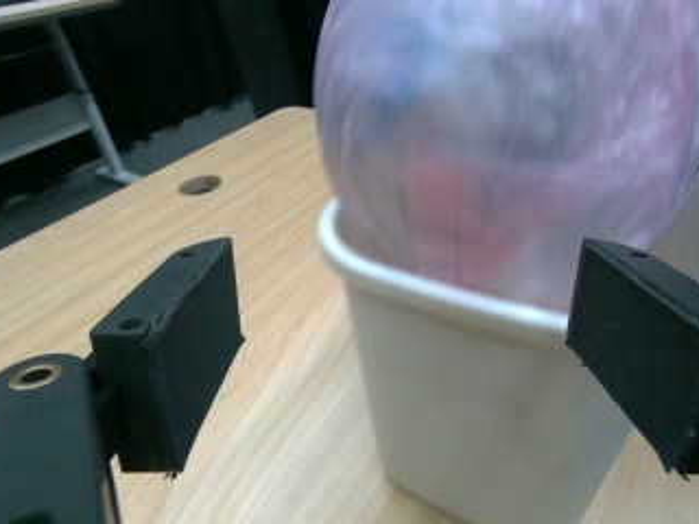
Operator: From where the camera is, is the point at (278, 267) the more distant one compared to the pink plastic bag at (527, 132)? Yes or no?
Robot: Yes
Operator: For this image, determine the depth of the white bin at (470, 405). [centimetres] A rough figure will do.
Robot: 16 centimetres or so.
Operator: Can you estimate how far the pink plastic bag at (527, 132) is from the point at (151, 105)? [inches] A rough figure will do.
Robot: Approximately 99 inches.
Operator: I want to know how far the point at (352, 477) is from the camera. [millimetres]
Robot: Close to 252 millimetres.
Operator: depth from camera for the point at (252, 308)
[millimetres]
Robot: Approximately 370 millimetres.
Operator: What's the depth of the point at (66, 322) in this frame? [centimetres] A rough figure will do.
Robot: I'd estimate 38 centimetres.
